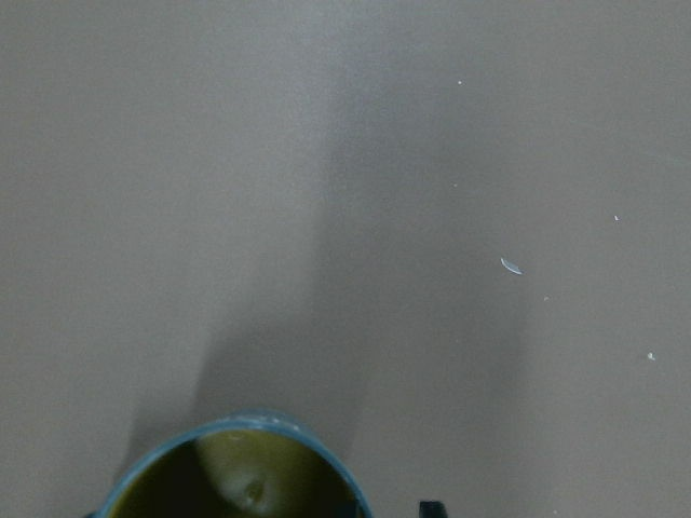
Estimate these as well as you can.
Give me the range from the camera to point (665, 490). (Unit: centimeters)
approx. 25.5 centimeters
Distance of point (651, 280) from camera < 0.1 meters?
nope
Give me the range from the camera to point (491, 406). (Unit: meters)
approx. 0.256 meters
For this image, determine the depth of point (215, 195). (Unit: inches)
approx. 10.4 inches
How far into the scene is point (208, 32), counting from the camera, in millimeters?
approx. 283 millimeters
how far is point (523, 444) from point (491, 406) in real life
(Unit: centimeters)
approx. 2.4 centimeters
